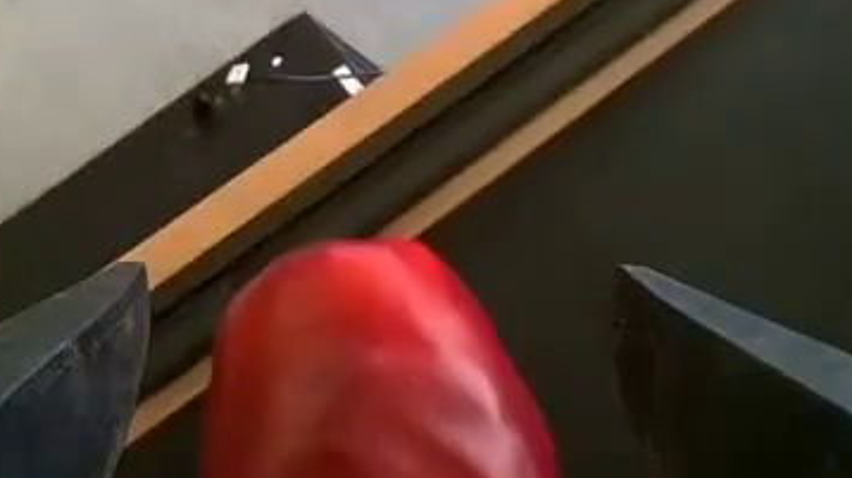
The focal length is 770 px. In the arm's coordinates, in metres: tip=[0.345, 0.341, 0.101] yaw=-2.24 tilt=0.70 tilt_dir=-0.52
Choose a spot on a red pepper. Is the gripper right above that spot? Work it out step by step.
Red pepper: pixel (379, 453)
Going straight down, the gripper lands at: (392, 330)
Offset right in the picture ~ -0.002 m
Offset up in the picture ~ -0.021 m
Picture right, in the arm's axes = (cos(yaw), sin(yaw)) = (cos(-2.24), sin(-2.24)) = (-0.620, -0.784)
Picture up, in the arm's axes = (-sin(yaw), cos(yaw)) = (0.784, -0.620)
Move = offset right * picture right + offset up * picture up = -0.002 * (-0.620, -0.784) + (-0.021) * (0.784, -0.620) = (-0.015, 0.015) m
Target = tip + move = (0.345, 0.341) + (-0.015, 0.015) = (0.330, 0.356) m
Distance to move = sqrt((-0.015)**2 + 0.015**2) = 0.021 m
Lined up (within 0.02 m)? 0.021 >= 0.02, so no
